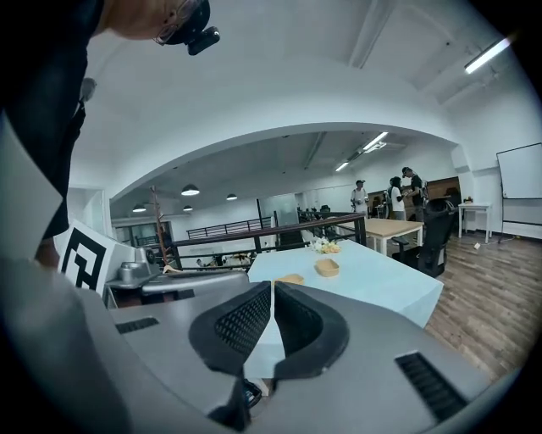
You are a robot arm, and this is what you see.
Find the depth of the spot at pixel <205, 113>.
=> 137.5 centimetres
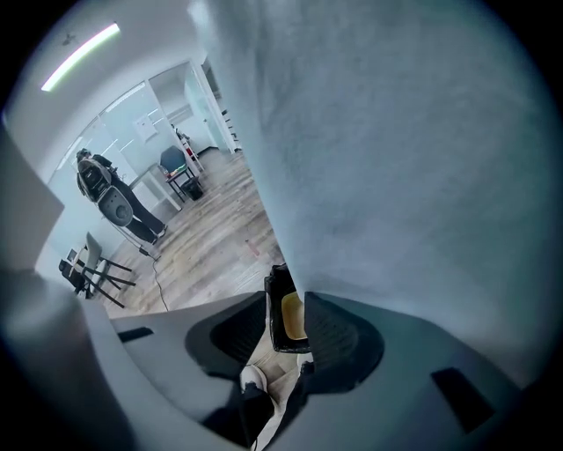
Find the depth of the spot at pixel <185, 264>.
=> 99.5 centimetres
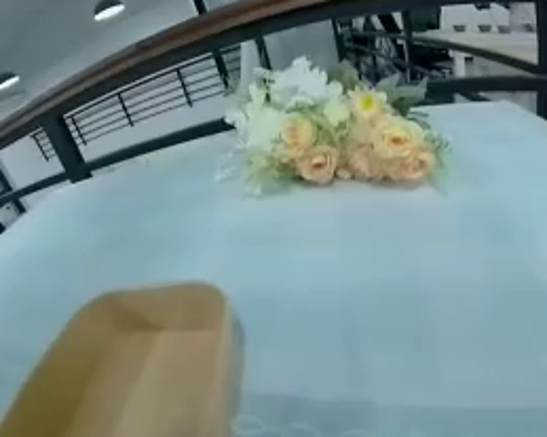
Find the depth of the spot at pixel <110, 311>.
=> 16.1 centimetres
